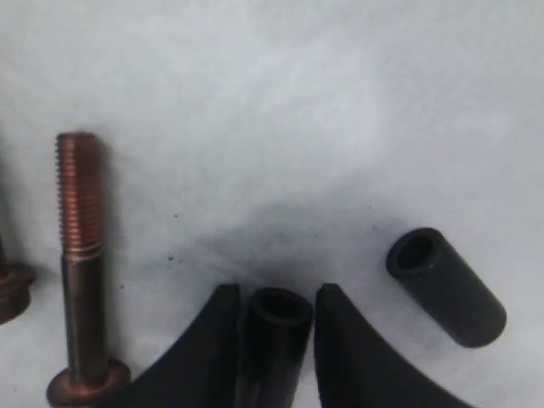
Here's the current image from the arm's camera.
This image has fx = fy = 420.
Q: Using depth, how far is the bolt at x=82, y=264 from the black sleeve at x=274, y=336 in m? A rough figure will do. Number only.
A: 0.05
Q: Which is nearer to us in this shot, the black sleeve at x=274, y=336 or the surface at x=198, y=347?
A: surface at x=198, y=347
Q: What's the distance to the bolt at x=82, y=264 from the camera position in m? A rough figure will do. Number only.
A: 0.10
